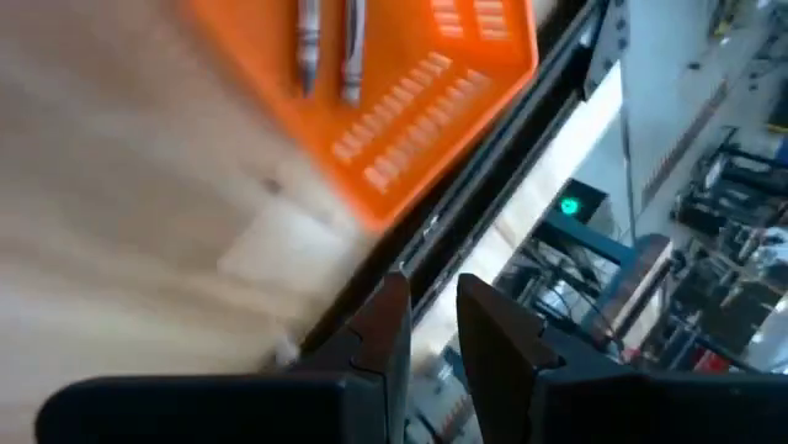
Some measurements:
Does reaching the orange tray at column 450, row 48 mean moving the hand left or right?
Right

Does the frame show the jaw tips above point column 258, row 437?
Yes

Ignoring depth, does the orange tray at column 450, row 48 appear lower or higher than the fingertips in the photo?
Higher

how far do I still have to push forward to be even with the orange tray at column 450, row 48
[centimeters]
~13.1 centimeters

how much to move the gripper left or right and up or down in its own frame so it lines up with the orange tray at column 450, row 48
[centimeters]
Right: 1.4 centimeters, up: 6.7 centimeters

